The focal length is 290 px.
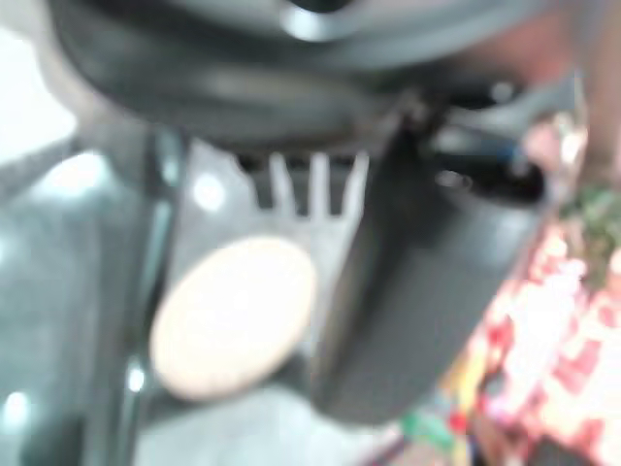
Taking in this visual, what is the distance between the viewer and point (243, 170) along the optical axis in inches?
4.89

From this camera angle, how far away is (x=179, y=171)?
0.672ft

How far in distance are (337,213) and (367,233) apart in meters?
0.104

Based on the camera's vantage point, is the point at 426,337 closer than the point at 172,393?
Yes

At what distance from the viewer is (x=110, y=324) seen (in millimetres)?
196

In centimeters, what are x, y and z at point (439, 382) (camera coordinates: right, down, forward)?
(2.9, 3.5, 7.4)

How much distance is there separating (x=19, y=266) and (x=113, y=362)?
0.272 ft

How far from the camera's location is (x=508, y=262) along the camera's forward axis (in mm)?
49

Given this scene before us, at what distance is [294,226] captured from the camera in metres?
0.280

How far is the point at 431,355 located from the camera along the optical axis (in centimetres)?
6.7

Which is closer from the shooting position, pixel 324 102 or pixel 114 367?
pixel 324 102

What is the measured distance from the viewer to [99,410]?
206 mm

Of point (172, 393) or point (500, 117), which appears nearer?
point (500, 117)

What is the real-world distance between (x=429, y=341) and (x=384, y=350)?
0.011 m

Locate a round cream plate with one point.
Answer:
(234, 316)

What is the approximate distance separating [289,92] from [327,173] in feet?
0.245

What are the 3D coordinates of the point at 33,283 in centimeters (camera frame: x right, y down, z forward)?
(-16.8, 2.3, 16.9)

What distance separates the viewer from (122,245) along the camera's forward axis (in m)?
0.192
